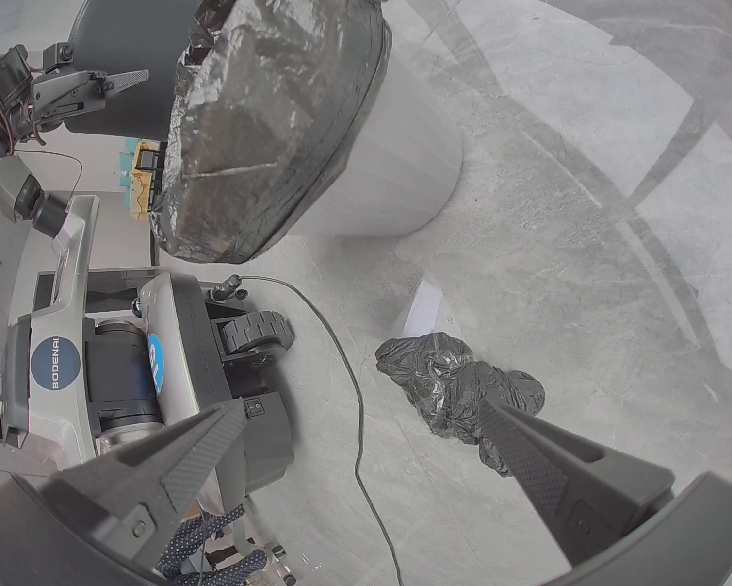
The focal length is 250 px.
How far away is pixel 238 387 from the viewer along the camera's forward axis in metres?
0.427

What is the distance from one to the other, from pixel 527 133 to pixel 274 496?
3.242 feet

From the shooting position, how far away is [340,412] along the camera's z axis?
0.398m

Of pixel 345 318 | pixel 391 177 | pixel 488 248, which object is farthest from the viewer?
pixel 345 318

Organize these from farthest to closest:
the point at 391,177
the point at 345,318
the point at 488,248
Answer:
1. the point at 345,318
2. the point at 488,248
3. the point at 391,177

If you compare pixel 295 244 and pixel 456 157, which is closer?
pixel 456 157

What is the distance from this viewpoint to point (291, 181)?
103 mm

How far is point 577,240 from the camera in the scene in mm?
177

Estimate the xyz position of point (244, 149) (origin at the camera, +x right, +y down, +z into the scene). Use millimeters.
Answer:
(-47, -56, 82)

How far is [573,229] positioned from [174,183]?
0.285 m

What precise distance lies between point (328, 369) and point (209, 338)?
202 mm

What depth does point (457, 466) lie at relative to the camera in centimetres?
26.4

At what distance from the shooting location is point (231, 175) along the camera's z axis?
0.293ft

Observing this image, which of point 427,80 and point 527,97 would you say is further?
point 427,80

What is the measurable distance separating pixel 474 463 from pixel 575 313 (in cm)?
20.0

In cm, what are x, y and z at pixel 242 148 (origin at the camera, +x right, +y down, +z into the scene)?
(-4.8, -5.6, 8.2)

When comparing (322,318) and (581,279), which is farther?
(322,318)

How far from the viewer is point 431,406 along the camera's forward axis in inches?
8.00

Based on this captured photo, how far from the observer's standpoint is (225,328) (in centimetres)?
39.5

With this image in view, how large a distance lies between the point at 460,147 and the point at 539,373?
0.235 m

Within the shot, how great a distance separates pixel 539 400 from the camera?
19.9cm

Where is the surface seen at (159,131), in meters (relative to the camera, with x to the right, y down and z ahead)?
(-0.392, -0.304, 0.332)

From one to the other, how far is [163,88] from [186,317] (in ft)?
1.270
